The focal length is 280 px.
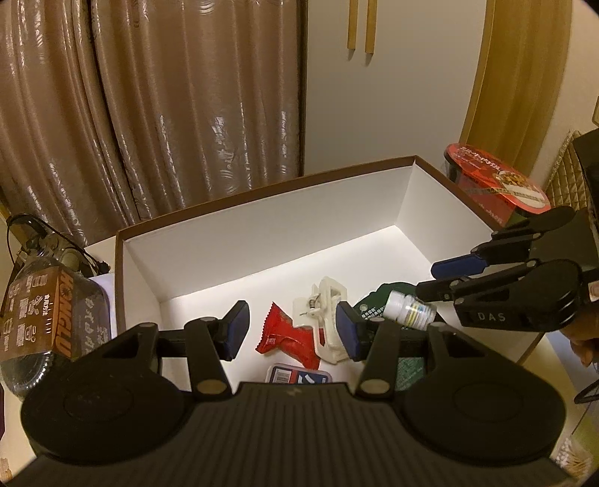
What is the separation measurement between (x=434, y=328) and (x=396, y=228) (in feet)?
1.00

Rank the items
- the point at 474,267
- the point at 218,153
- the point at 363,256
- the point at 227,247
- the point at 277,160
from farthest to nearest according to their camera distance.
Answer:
the point at 277,160 > the point at 218,153 > the point at 363,256 > the point at 227,247 > the point at 474,267

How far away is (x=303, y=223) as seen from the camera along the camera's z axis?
29.4cm

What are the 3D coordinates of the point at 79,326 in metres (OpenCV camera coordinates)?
(-0.205, 0.084, 0.199)

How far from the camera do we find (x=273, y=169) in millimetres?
1284

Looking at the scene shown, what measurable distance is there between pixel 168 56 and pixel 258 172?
67.4 cm

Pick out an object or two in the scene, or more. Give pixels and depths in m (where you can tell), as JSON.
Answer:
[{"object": "white pill bottle", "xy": [410, 311], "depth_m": 0.212}, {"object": "brown-rimmed white box", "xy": [262, 191], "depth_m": 0.249}, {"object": "blue-and-white pack", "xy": [300, 375], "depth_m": 0.210}, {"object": "red snack packet", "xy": [285, 335], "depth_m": 0.240}, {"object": "green card", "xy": [378, 304]}, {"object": "brown label", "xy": [41, 322]}]

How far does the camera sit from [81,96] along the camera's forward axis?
689mm

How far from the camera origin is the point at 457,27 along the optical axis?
33.2 centimetres

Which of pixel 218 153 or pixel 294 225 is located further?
pixel 218 153

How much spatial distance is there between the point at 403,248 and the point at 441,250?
55 millimetres

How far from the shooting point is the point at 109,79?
2.332 ft

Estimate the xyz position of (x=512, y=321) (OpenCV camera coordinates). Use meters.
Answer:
(0.116, 0.044, 0.109)

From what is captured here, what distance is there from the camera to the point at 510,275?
13.1cm

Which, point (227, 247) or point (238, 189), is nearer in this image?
point (227, 247)

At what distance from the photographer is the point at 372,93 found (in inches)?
25.71

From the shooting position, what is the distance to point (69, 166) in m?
0.84

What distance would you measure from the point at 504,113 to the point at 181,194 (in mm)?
1225
